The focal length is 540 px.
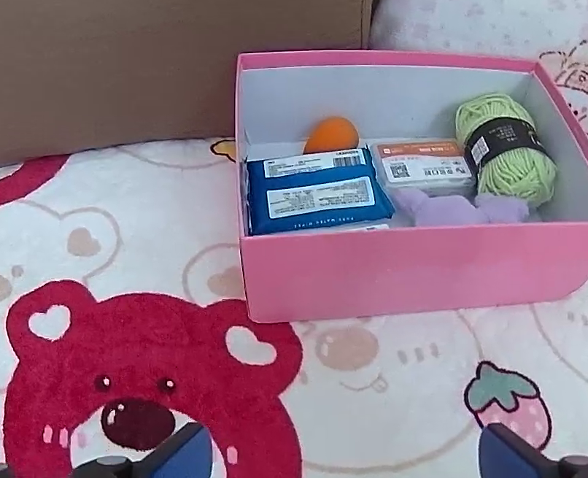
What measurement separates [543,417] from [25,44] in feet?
1.767

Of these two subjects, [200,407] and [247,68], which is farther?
[247,68]

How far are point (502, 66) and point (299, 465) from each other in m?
0.394

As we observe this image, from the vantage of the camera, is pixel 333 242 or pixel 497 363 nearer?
pixel 333 242

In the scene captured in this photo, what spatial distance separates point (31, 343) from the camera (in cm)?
39.8

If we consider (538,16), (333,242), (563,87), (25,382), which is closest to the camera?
(333,242)

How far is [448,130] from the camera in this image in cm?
53.4

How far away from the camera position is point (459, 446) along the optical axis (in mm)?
354

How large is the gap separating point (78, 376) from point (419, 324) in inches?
10.62

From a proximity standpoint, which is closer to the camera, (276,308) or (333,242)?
(333,242)

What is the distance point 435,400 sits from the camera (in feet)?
1.244

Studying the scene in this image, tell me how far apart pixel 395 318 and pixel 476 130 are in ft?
0.631

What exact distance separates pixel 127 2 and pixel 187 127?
0.141 meters

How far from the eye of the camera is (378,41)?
1.684ft

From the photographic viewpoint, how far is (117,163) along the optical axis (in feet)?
1.683

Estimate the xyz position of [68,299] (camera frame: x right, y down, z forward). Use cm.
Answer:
(-18.9, 4.6, 42.4)

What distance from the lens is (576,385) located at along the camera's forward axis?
1.251 ft

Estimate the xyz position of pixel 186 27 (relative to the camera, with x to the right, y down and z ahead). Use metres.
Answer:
(-0.094, -0.183, 0.439)

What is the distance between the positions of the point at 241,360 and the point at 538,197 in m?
0.289

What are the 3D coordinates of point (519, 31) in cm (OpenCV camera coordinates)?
(20.5, -20.1, 45.4)

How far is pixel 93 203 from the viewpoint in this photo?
1.587 ft

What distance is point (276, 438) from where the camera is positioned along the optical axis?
0.359 metres

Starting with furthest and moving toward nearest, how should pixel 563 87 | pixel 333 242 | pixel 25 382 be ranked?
pixel 563 87
pixel 25 382
pixel 333 242
